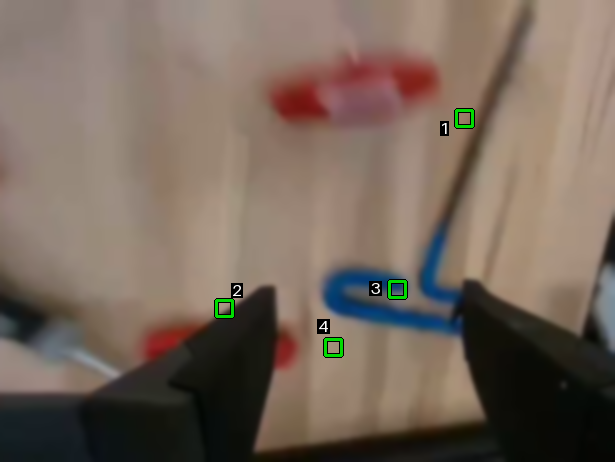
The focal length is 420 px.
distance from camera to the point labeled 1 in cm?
20.9
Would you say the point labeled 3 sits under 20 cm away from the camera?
No
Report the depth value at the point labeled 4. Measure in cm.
24.1
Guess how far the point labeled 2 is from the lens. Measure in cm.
22.2
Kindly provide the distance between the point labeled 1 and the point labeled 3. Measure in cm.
9.9
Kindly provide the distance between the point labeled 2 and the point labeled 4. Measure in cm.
6.7
